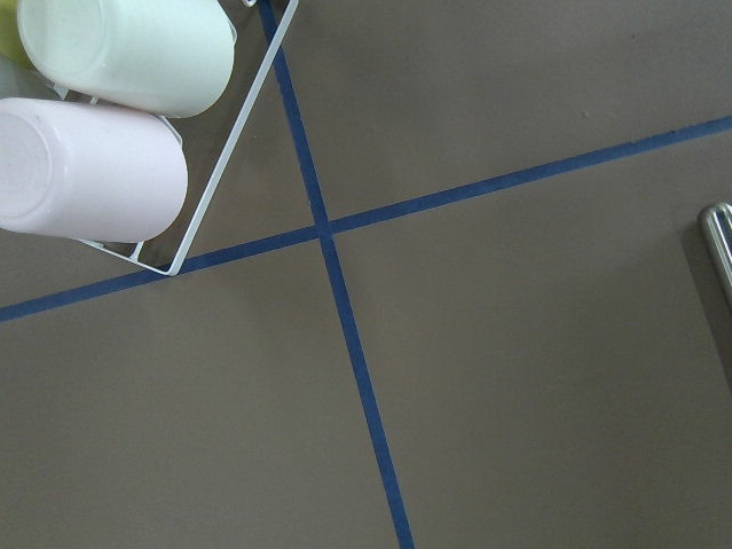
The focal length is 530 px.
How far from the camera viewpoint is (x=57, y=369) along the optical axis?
0.379 m

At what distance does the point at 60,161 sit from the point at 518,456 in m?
0.329

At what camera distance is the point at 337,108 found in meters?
0.394

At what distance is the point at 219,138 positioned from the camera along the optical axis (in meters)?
0.391

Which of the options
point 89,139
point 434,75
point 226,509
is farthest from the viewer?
point 434,75

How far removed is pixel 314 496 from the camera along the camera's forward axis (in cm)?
37.1

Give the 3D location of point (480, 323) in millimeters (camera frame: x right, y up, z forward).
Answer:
(82, -35, 380)

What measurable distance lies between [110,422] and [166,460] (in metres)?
0.048

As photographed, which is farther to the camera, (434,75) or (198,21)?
(434,75)

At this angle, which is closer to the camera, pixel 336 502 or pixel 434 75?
pixel 336 502

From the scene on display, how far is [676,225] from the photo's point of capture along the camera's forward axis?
0.385 metres

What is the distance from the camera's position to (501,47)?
15.63 inches

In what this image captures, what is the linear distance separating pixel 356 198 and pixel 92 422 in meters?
0.246

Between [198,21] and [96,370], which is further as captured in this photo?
[96,370]

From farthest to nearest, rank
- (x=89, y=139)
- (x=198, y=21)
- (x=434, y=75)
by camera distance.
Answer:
1. (x=434, y=75)
2. (x=198, y=21)
3. (x=89, y=139)

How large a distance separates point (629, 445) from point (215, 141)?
1.203 ft

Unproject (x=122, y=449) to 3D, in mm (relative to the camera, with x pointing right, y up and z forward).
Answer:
(-172, -123, 374)

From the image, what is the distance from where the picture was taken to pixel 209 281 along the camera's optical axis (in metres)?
0.384

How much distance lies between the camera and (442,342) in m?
0.379

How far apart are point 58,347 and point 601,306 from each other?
389mm

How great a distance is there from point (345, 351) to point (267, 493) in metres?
0.112

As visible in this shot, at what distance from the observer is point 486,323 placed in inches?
14.97

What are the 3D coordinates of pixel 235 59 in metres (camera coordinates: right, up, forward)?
(-0.097, 0.160, 0.396)
